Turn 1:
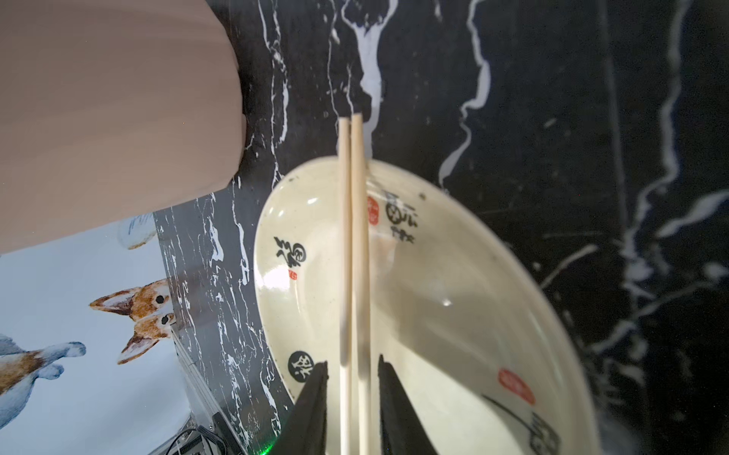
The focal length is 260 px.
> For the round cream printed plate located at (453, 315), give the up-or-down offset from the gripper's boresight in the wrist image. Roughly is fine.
Estimate: 1 inch up.
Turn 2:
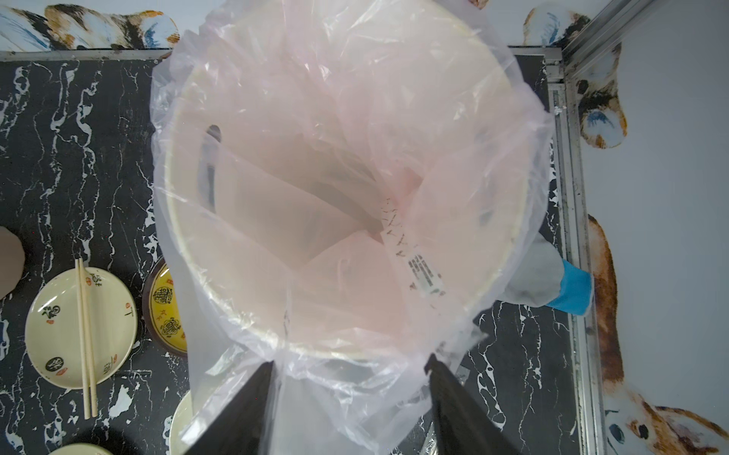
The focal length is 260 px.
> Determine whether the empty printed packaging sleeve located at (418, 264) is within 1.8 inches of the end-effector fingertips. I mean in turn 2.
Nope
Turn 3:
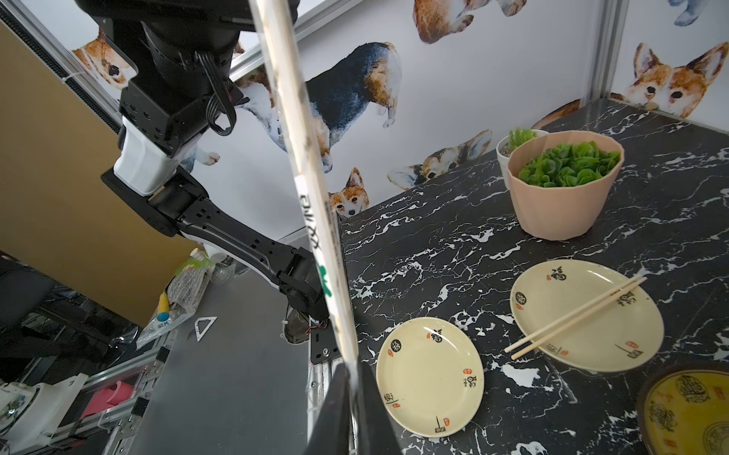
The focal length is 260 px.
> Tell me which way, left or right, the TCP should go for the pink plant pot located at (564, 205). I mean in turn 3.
Right, I think.
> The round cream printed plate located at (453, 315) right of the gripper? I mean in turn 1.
Yep
